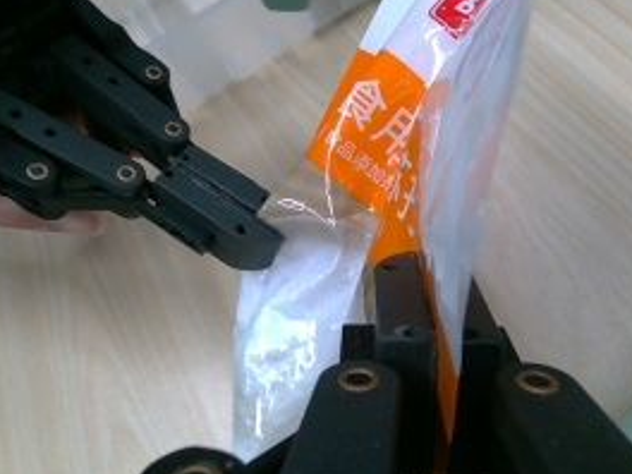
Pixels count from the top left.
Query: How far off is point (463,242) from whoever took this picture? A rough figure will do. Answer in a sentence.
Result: As far as I can tell, point (463,242) is 4 inches from the camera.
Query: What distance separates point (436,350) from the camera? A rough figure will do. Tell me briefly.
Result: Measured from the camera, point (436,350) is 3 inches away.
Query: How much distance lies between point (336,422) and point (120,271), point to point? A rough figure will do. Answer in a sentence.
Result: The vector from point (336,422) to point (120,271) has a length of 9 inches.
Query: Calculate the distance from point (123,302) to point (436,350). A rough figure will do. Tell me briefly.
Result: The distance of point (123,302) from point (436,350) is about 8 inches.
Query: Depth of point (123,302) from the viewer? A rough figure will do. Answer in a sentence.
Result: Seen from the camera, point (123,302) lies at a depth of 10 inches.
